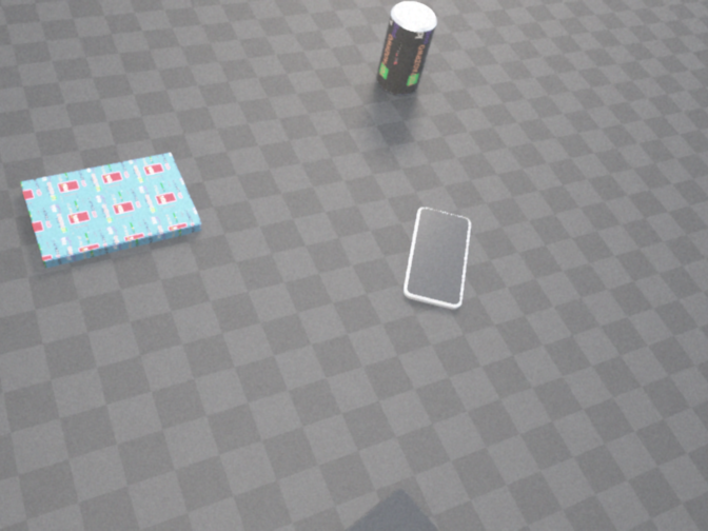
1. What's the distance to the can at x=406, y=47 from the camera position?
102.9 centimetres
2. Give the depth of pixel x=34, y=199 relative to the camera.
86.2 centimetres
3. Depth to the phone at x=437, y=258, please.
91.4 centimetres
4. Tell me the distance from the viewpoint to the book at x=109, y=209.
87.1 centimetres
5. Pixel x=154, y=215: more than 40 centimetres from the lens or not? Reply YES or NO.
YES
6. Let me know the depth of pixel x=359, y=43.
116.1 centimetres
7. the depth at pixel x=466, y=252?
92.8 centimetres
8. Give me the range from the camera to pixel x=133, y=197.
88.7 centimetres
